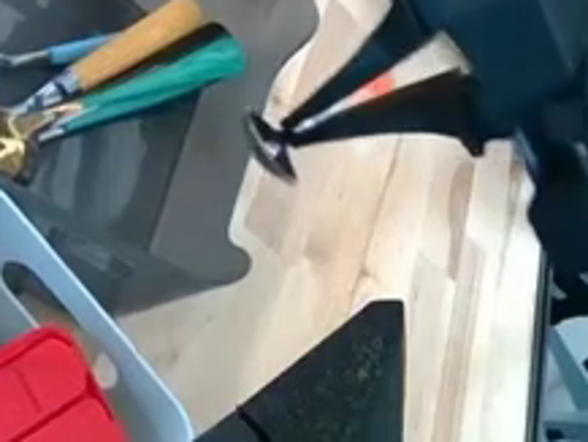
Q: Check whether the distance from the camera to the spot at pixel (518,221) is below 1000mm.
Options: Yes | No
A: Yes
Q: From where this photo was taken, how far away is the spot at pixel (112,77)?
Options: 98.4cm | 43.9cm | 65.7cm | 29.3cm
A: 43.9cm
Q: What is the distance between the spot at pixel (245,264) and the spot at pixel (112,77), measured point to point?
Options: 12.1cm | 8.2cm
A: 12.1cm
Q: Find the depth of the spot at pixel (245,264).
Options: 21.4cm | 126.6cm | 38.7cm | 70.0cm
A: 38.7cm
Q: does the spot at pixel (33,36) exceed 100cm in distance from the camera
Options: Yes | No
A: No
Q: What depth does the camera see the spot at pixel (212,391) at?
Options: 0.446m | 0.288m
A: 0.446m
